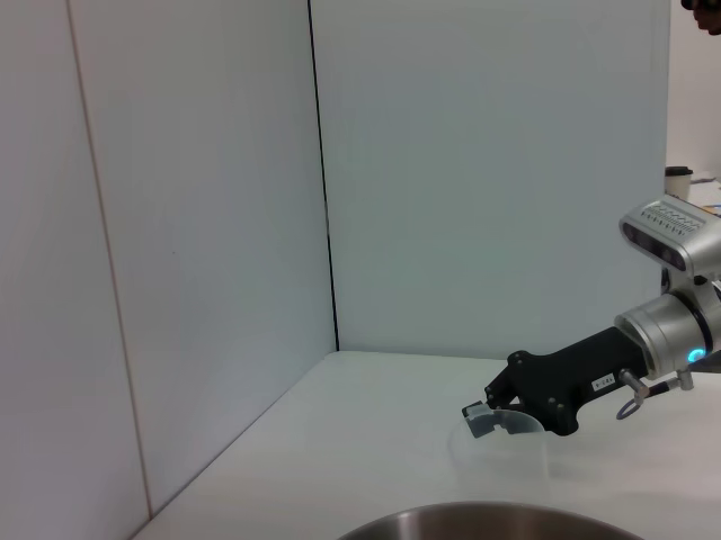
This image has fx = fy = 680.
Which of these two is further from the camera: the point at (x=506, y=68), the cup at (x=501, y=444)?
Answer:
point at (x=506, y=68)
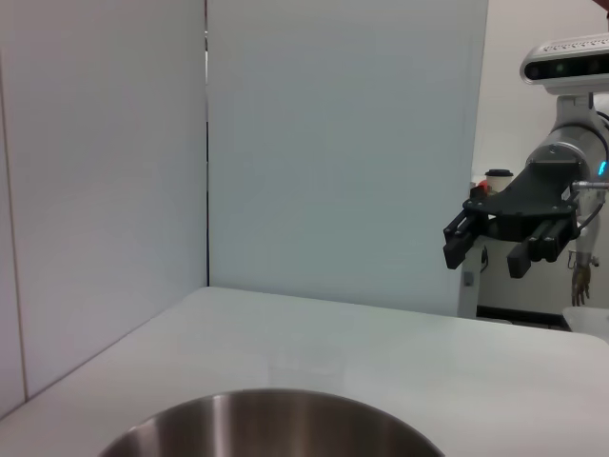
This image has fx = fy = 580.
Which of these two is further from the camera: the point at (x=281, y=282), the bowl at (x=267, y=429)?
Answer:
point at (x=281, y=282)
